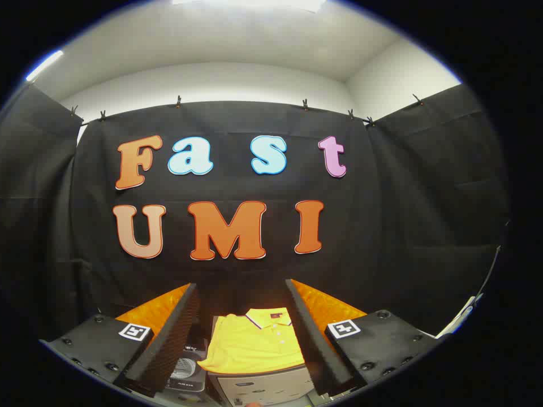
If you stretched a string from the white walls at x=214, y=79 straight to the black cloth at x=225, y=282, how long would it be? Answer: 1.681 m
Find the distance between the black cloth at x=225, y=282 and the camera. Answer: Maybe 0.804 m.
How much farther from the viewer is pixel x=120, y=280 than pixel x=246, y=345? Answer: That's about 0.336 m.
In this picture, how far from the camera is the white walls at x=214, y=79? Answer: Its depth is about 1.146 m.
